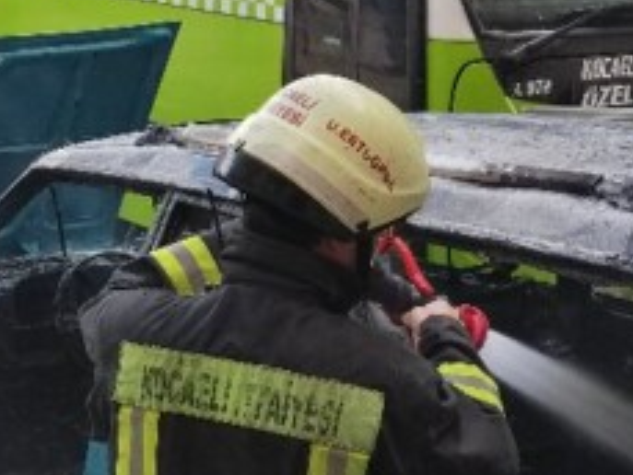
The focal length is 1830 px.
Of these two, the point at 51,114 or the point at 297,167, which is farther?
the point at 51,114

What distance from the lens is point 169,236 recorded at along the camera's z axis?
12.1ft

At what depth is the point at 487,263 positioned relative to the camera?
11.9 ft

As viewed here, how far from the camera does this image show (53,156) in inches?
158

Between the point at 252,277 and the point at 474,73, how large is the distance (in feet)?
12.6

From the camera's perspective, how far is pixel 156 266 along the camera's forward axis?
282 cm

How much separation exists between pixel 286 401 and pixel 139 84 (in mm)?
4095

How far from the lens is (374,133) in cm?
225

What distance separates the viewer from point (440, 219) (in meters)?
3.23

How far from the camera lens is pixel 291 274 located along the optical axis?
89.1 inches

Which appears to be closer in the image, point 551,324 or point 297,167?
point 297,167

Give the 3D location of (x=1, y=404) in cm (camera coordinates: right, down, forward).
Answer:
(-78, 42, 450)

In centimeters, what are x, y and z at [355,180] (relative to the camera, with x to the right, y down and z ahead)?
(5, -7, 223)

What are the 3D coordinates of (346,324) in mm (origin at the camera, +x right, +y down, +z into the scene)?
(37, 107, 2244)

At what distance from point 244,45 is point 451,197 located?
361cm

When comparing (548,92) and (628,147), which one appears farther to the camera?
(548,92)

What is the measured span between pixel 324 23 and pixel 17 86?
117cm

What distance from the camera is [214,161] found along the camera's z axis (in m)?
3.69

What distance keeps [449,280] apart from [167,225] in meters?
0.66

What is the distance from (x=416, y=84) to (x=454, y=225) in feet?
9.38

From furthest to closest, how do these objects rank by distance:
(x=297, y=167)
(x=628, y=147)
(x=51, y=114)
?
1. (x=51, y=114)
2. (x=628, y=147)
3. (x=297, y=167)

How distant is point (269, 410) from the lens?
2.20 meters

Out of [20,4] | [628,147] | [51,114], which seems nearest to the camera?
[628,147]
